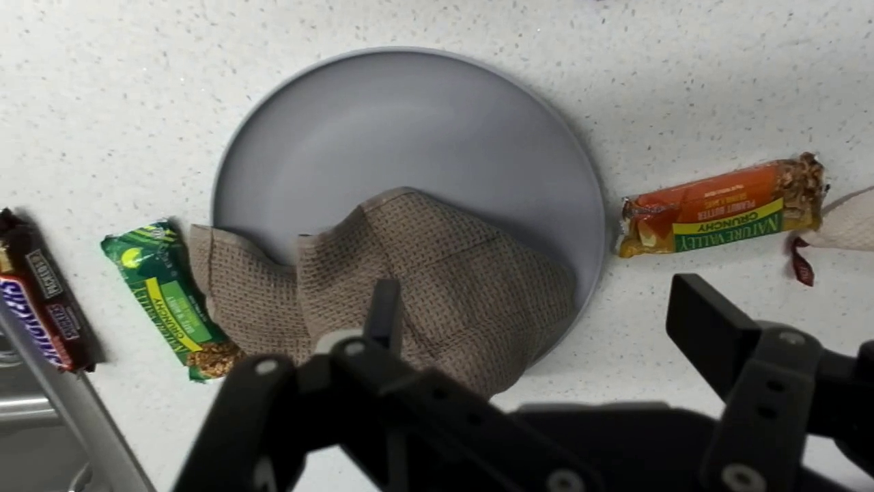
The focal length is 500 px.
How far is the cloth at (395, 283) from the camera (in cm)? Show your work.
Actual size ~ 26.3 cm
Edges: (189, 248), (572, 313)
Apparent size = sqrt((572 - 189)**2 + (313 - 248)**2) = 388 px
Depth = focal length * actual size / apparent size = 500 * 26.3 / 388 = 33.9 cm
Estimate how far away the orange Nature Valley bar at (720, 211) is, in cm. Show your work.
Actual size ~ 4.3 cm
Edges: (715, 176), (726, 242)
Apparent size = sqrt((726 - 715)**2 + (242 - 176)**2) = 67 px
Depth = focal length * actual size / apparent size = 500 * 4.3 / 67 = 32.1 cm
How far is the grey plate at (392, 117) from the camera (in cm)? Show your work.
Actual size ~ 23.3 cm
Edges: (233, 138), (600, 192)
Apparent size = sqrt((600 - 233)**2 + (192 - 138)**2) = 371 px
Depth = focal length * actual size / apparent size = 500 * 23.3 / 371 = 31.4 cm
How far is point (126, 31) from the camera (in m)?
0.296
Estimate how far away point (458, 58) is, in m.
0.283
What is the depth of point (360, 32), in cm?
29.4
